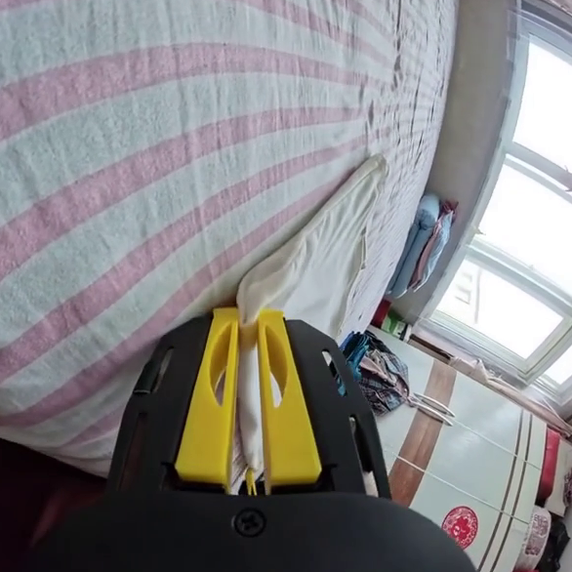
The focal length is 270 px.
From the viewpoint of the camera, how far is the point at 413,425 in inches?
68.72

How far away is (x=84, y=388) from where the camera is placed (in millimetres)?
95

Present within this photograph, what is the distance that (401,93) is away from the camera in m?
0.408

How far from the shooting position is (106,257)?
86 mm

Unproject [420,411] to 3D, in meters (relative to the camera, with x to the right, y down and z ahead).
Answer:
(1.045, 0.906, 1.826)

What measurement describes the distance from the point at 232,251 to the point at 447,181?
200.8cm

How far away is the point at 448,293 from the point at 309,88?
2715 mm

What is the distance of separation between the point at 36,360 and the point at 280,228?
176mm

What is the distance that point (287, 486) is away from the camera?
0.190 ft

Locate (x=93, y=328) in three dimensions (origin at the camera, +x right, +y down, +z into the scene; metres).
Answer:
(-0.076, 0.016, 0.090)

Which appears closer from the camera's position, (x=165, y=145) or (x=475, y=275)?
(x=165, y=145)

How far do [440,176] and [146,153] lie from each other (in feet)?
6.729

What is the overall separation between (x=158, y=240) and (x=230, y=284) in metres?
0.070

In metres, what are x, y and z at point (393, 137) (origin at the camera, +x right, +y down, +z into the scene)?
(0.202, -0.267, 0.445)

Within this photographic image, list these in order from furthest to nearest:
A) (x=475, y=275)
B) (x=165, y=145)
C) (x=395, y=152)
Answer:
(x=475, y=275)
(x=395, y=152)
(x=165, y=145)

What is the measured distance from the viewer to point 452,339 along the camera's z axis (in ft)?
8.134

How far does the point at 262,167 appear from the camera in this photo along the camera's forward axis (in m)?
0.157

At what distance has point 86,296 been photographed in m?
0.083

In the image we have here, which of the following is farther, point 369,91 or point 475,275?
point 475,275

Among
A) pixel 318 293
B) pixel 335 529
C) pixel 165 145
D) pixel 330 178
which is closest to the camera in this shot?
pixel 335 529

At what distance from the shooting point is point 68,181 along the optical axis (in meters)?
0.063

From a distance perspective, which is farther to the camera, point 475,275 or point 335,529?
point 475,275

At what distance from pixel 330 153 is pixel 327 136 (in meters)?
0.020
